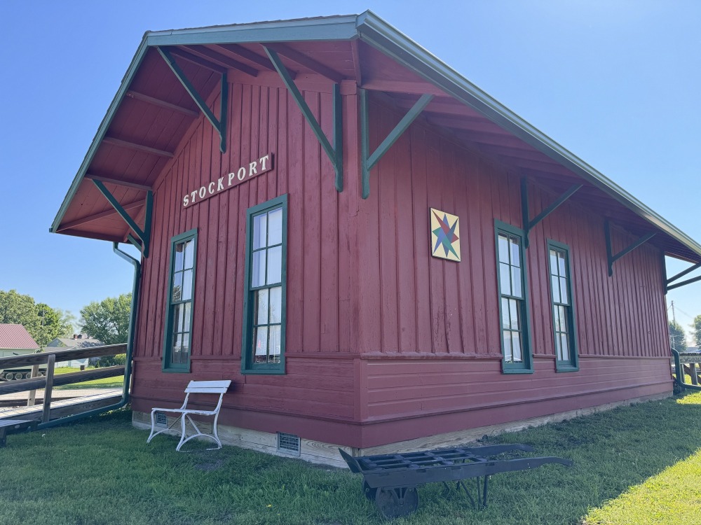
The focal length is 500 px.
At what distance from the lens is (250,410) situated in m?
6.07

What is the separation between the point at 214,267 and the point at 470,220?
3765mm

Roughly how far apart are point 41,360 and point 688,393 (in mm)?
15022

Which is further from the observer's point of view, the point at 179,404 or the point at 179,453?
the point at 179,404

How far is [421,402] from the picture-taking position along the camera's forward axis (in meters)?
5.49

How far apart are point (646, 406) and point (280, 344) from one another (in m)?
8.31

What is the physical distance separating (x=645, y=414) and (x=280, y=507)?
7757 mm

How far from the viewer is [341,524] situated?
3.57 m

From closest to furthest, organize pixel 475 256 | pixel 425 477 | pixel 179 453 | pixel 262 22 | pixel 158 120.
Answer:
pixel 425 477 → pixel 262 22 → pixel 179 453 → pixel 475 256 → pixel 158 120

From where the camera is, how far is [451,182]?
676cm

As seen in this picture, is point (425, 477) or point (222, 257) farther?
point (222, 257)

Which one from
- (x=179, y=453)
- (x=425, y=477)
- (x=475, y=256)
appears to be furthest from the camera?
(x=475, y=256)

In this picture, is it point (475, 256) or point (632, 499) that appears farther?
point (475, 256)

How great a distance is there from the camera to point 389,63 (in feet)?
15.5

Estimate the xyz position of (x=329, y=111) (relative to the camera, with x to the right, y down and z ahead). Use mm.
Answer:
(-248, -1754, 5750)

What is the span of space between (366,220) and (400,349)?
1432 millimetres

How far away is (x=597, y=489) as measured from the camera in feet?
13.9

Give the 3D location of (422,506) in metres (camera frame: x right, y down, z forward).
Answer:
(0.56, 1.90, 3.86)

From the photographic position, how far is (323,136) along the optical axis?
5188 mm

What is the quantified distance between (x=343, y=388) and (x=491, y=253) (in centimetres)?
340

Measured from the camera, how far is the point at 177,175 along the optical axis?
878 cm

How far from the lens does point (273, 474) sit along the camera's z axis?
15.5 ft

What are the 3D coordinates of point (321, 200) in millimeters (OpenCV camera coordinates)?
(-332, -708, 5648)
